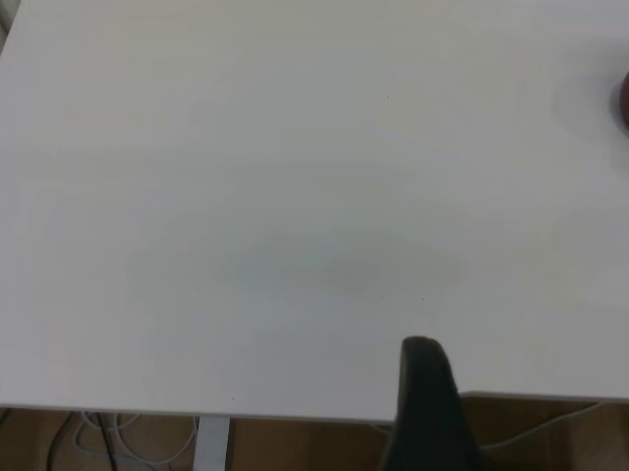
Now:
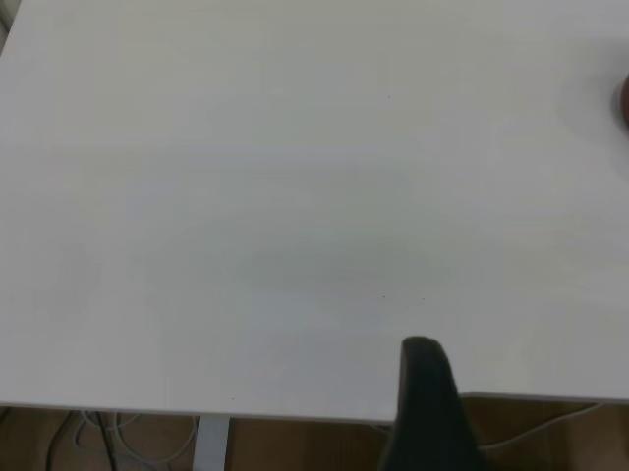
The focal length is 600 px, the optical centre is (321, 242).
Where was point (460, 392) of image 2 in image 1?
[460, 391]
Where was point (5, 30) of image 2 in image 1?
[4, 32]
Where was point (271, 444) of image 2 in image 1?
[272, 444]
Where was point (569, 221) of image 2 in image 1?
[568, 220]
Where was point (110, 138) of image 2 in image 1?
[109, 140]
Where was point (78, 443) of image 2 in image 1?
[78, 444]
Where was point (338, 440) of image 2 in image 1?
[338, 440]
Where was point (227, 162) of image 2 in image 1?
[226, 163]
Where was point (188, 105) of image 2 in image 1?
[187, 106]
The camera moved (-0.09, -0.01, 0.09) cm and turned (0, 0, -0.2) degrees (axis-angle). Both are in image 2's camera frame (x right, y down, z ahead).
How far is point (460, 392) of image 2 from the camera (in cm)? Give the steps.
In image 1: (460, 391)
Lens distortion: small
Without the rotation = (460, 391) rotated by (0, 0, 0.2) degrees = (459, 391)
Parallax in x = 459 − 460 = -1 px, too small to triangulate
Depth ≈ 45.3 cm
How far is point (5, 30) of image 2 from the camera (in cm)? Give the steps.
In image 1: (4, 32)
Lens distortion: small
Without the rotation = (4, 32) rotated by (0, 0, 0.2) degrees = (5, 31)
Parallax in y = 31 − 30 = 1 px, too small to triangulate
Depth ≈ 64.2 cm
